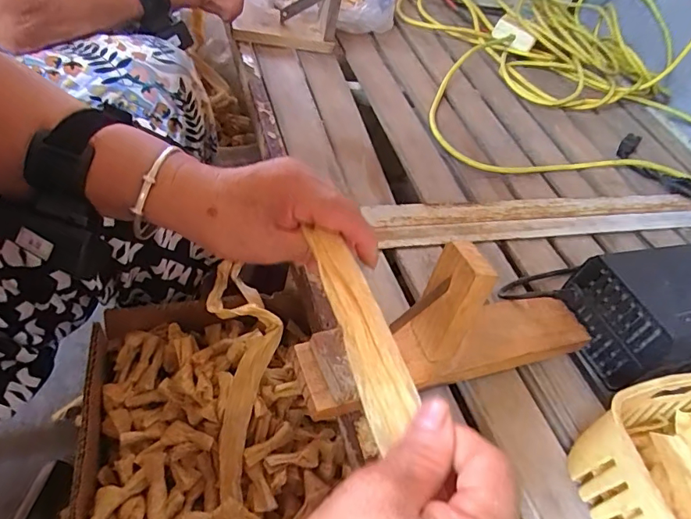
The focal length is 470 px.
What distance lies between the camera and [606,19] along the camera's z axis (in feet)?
3.259

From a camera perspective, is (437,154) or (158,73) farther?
(437,154)

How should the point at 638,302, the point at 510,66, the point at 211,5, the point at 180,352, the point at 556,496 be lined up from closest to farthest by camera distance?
the point at 556,496
the point at 638,302
the point at 180,352
the point at 211,5
the point at 510,66

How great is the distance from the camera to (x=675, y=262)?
0.462 m

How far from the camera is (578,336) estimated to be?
0.451 metres

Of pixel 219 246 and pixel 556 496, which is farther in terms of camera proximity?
pixel 556 496

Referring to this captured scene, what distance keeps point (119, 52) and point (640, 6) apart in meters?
1.104

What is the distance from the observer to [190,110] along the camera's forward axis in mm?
515

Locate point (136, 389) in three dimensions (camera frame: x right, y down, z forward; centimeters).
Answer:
(-21.2, 13.2, 47.5)

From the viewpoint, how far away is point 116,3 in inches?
20.08

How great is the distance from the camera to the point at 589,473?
1.146 feet

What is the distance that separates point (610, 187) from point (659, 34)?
0.649 m

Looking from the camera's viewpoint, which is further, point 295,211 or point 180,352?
point 180,352

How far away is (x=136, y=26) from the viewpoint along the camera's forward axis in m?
0.528

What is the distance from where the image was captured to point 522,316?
1.500ft

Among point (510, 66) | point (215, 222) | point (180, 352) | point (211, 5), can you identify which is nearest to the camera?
point (215, 222)

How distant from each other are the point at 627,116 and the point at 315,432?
0.785 metres

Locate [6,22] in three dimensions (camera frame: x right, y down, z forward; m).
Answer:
(-0.327, -0.228, 0.448)

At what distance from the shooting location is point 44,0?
460mm

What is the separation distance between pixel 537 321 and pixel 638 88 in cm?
68.7

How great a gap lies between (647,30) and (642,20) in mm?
28

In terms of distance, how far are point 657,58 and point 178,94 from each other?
115.6 cm

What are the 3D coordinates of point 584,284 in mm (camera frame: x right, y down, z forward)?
(228, 24, 461)
